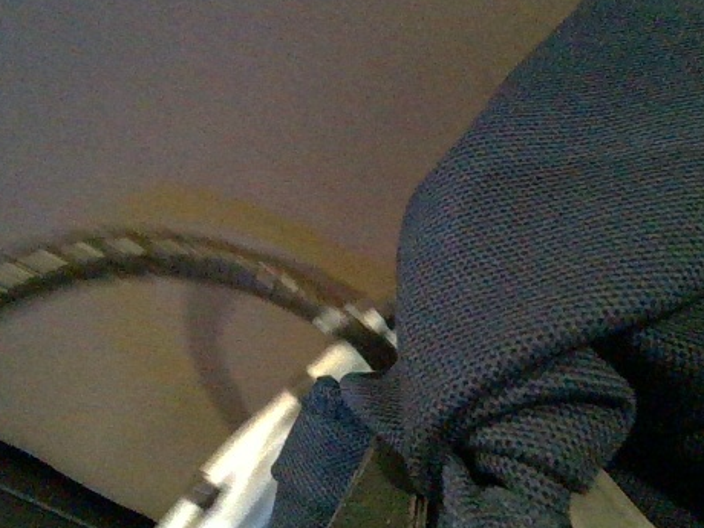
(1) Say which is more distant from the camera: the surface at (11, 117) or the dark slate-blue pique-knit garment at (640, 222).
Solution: The surface at (11, 117) is the more distant one.
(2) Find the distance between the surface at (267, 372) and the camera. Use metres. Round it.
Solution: Roughly 0.24 m from the viewpoint.
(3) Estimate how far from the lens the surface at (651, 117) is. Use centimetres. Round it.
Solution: Approximately 9 cm.
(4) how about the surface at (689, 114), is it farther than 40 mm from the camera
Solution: yes
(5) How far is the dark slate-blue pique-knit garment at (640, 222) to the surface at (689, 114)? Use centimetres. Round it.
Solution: 2 cm
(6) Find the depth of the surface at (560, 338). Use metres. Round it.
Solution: 0.07 m from the camera.
